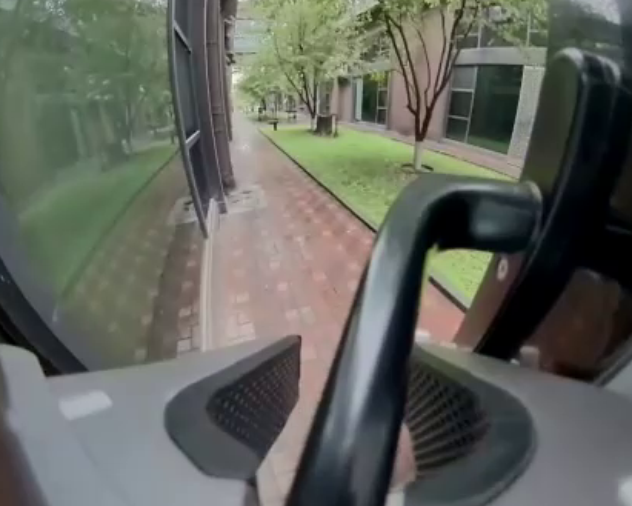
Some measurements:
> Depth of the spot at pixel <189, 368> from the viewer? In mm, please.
75mm from the camera.
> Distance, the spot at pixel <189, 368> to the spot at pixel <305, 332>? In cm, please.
Somewhere around 140.6cm.
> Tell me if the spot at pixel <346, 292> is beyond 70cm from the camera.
Yes
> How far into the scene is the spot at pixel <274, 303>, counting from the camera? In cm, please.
About 160.7cm.
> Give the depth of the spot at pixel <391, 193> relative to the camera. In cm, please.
Roughly 296.5cm.
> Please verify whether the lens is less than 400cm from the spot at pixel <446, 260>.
Yes
